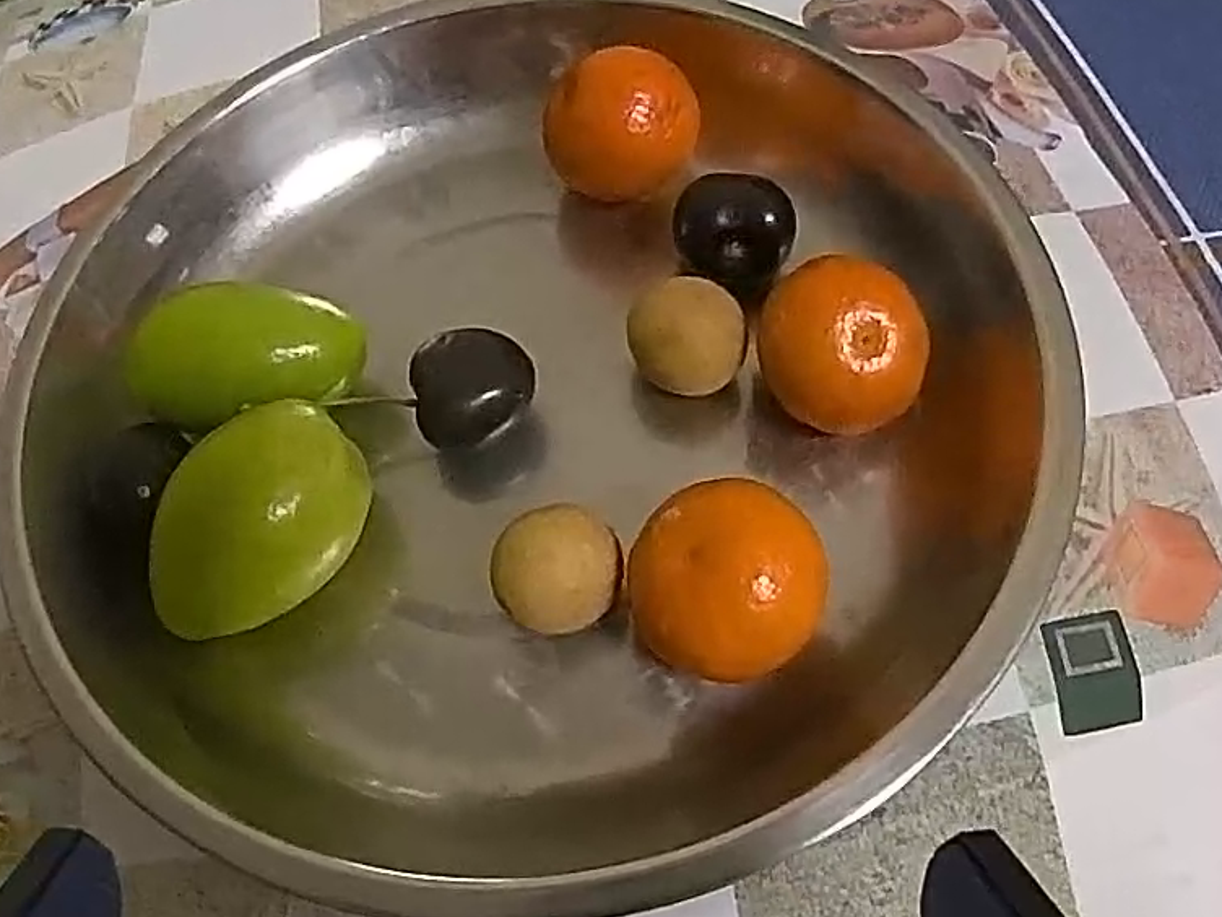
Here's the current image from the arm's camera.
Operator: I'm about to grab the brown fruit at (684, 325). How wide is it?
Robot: Approximately 2.5 centimeters
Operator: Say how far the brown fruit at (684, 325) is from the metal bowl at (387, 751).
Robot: Approximately 10.5 centimeters
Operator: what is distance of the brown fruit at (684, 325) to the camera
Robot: Approximately 20.0 centimeters
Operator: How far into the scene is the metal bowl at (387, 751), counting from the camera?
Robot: Approximately 19.4 centimeters
